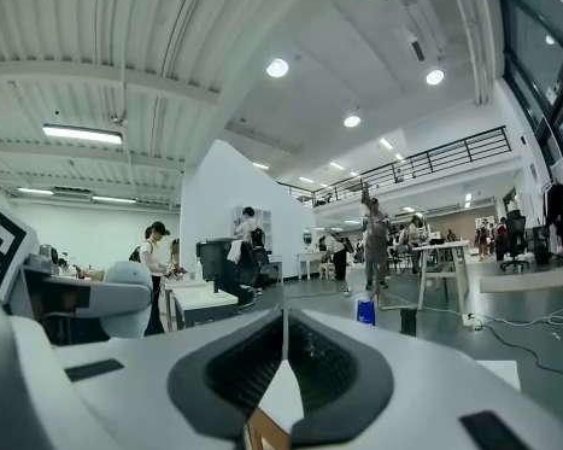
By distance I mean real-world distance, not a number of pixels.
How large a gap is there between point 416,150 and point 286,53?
5.438 meters

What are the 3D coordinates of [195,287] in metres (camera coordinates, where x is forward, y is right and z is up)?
(1.851, -0.938, -0.692)

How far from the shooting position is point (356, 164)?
850.7 cm

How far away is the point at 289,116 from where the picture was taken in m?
6.328

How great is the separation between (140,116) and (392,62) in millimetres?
6316

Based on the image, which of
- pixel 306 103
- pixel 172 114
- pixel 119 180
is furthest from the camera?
pixel 306 103

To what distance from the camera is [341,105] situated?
5697 millimetres

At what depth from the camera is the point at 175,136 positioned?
248.3 centimetres

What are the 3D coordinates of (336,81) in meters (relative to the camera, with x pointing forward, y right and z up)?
(4.671, 1.737, 4.519)

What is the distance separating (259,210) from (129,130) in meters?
3.235

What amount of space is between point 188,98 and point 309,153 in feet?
24.594

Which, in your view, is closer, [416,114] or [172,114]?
[172,114]

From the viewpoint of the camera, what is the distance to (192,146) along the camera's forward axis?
2.629 m

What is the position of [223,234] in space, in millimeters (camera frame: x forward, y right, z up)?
(3792, -1234, -211)

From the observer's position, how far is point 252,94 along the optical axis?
16.966 feet

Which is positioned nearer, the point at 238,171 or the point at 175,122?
the point at 175,122

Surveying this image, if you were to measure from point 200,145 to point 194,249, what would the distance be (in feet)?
5.511

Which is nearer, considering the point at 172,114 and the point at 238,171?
the point at 172,114

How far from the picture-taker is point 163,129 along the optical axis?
2255 millimetres

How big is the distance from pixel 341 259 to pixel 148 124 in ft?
16.304

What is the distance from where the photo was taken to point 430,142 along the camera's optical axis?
4.922 metres

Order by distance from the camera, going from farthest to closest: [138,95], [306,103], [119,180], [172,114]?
[306,103] → [119,180] → [172,114] → [138,95]

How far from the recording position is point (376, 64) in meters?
3.850
